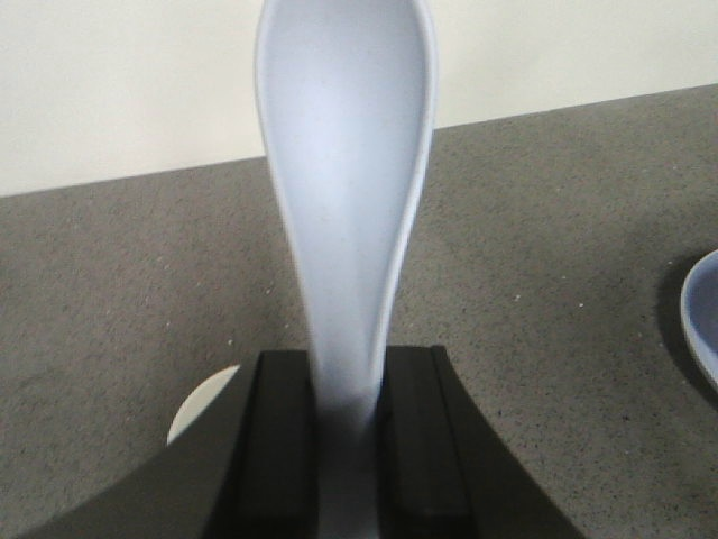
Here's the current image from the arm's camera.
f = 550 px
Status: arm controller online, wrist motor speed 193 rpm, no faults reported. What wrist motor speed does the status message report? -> 193 rpm
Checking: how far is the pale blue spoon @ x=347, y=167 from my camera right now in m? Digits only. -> 0.107
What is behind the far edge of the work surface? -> There is a plain, off-white wall behind it.
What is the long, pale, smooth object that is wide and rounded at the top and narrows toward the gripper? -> A pale blue spoon
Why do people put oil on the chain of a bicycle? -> Oil reduces friction and helps stop the chain from rusting.
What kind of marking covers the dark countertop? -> It is speckled with many small, light flecks.
